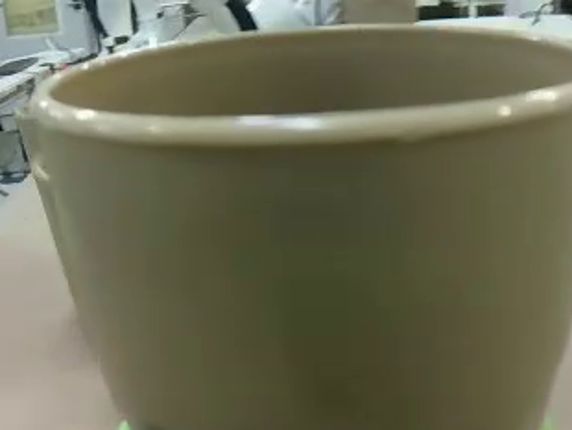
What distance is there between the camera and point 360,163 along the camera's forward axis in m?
0.054

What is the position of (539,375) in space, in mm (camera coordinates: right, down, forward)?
(31, 20, 76)

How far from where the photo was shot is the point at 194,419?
0.239 feet

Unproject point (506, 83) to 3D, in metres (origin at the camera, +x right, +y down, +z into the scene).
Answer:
(0.034, -0.020, 0.098)

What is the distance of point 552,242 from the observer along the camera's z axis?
65 mm

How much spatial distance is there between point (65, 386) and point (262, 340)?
366mm

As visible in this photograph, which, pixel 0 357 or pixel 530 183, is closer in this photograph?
pixel 530 183

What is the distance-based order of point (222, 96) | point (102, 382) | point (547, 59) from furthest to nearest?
point (102, 382), point (222, 96), point (547, 59)

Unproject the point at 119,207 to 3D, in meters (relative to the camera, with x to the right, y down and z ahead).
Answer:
(-0.016, -0.001, 0.063)

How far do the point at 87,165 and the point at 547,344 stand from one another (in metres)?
0.056

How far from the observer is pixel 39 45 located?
10.791 ft

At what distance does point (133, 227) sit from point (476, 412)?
0.043 metres

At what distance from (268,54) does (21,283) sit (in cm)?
48.2

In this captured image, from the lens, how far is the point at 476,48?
0.336ft

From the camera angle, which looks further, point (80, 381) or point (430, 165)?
point (80, 381)

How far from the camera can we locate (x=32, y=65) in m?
2.750

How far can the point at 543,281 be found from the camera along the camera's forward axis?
6.7 centimetres

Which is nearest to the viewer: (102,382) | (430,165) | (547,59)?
(430,165)

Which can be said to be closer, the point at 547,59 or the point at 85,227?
the point at 85,227

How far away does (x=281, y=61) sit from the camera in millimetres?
117

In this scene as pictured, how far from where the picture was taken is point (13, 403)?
376mm

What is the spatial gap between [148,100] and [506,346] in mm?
69
